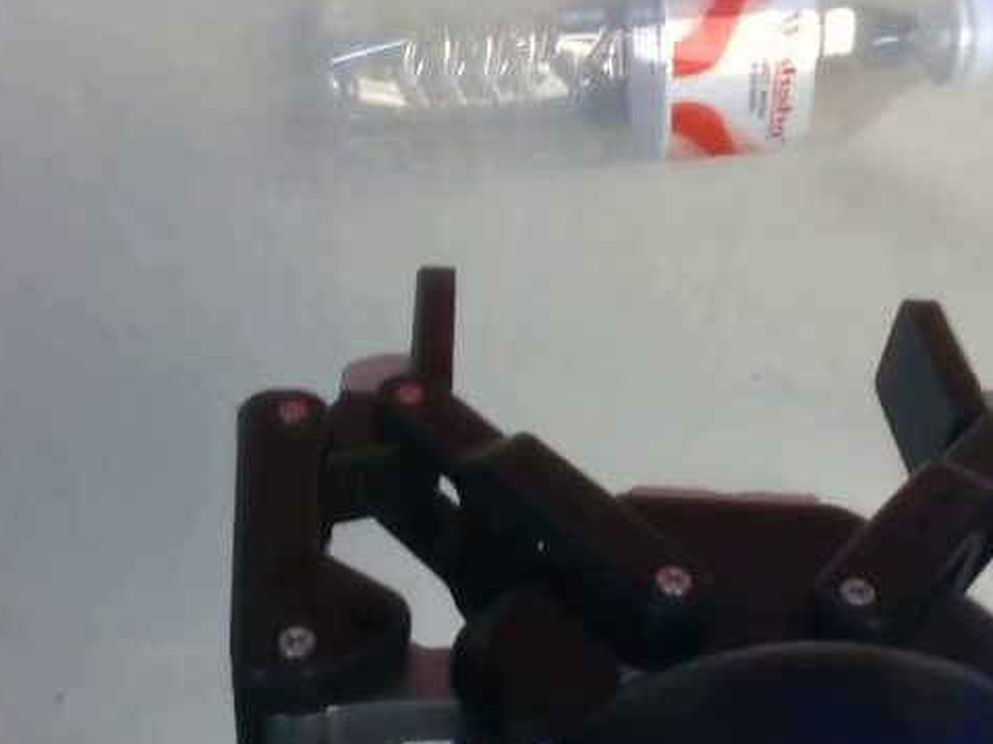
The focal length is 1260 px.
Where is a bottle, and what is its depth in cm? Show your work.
Pixel: (504, 73)
Edges: (320, 72), (991, 72)
Apparent size = 991 - 320 = 671 px
Real size ~ 22.5 cm
Distance = focal length * real size / apparent size = 1260 * 22.5 / 671 = 42.3 cm
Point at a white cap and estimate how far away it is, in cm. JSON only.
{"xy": [979, 63], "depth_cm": 42.6}
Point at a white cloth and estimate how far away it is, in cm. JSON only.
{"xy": [104, 243], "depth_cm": 48.2}
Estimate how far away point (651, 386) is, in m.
0.56
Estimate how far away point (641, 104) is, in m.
0.41
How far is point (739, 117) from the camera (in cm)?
40.9
